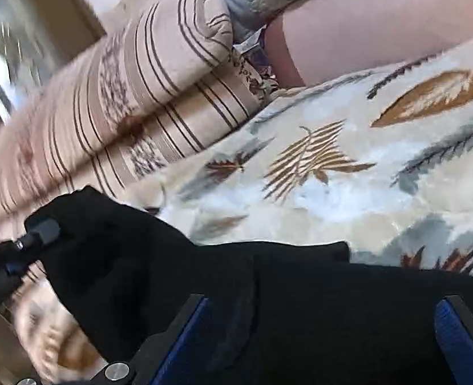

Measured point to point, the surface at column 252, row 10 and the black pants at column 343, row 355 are 74.3 cm apart.
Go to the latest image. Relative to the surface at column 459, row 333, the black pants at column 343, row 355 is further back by 7.7 cm.
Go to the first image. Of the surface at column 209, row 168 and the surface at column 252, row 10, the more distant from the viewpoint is the surface at column 252, row 10.
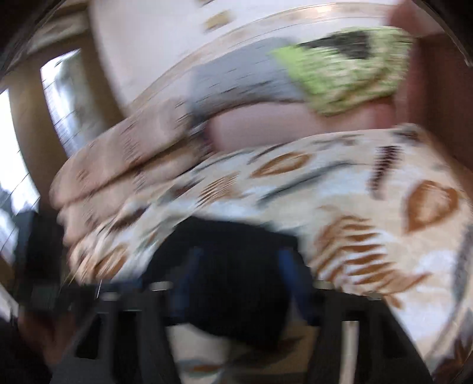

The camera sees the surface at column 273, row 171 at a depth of 43.4 cm.
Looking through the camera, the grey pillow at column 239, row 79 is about 58.5 cm away.
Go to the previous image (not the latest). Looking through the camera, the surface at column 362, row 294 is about 17.4 cm away.
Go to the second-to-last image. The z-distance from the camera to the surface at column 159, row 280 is 26.5 cm.
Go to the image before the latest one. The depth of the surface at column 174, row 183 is 59.3 cm.
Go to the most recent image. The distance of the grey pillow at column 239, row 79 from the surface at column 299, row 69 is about 24.1 cm.
